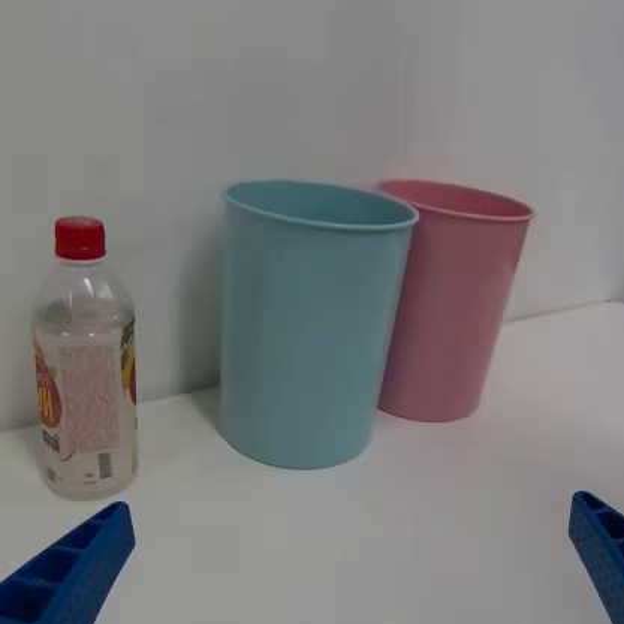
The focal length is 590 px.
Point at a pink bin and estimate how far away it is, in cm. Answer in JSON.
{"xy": [463, 261], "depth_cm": 53.2}
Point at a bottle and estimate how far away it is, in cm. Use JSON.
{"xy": [83, 326], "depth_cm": 39.1}
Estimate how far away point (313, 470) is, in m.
0.509
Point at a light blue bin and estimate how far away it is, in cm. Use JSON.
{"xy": [310, 301], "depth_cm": 44.1}
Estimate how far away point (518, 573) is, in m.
0.413
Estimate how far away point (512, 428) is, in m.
0.612
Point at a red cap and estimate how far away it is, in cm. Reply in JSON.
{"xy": [71, 237], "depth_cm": 37.8}
